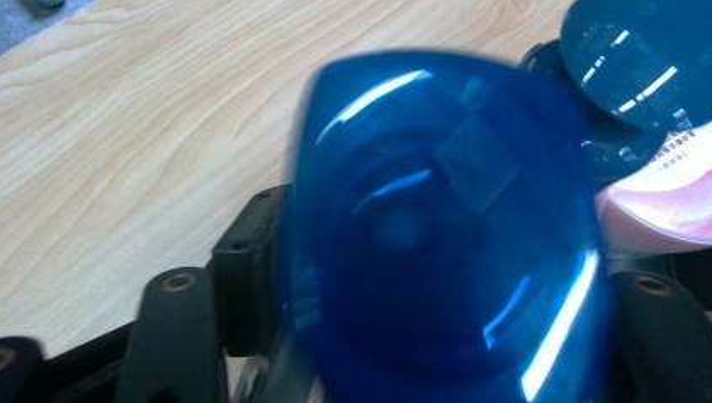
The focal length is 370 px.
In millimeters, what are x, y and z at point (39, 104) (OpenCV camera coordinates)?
(-192, -59, 223)

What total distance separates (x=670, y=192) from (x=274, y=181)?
7.20 inches

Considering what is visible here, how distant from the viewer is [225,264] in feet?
0.244

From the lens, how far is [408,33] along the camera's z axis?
24.6cm

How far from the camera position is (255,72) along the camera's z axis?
0.234 m

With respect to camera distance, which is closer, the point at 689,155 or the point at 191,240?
the point at 689,155

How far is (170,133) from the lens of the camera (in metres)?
0.220

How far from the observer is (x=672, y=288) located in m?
0.069

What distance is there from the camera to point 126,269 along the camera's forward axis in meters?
0.195

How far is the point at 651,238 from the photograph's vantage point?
0.468 ft

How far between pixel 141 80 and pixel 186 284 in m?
0.209

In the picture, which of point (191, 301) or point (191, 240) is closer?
point (191, 301)

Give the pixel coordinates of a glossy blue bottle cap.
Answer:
(447, 245)

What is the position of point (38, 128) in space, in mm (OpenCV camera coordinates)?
(-189, -43, 218)

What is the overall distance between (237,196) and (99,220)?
7.6 centimetres

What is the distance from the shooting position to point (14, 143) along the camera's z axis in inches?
8.46

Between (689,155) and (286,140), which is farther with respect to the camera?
(286,140)

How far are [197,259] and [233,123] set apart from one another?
8.3cm
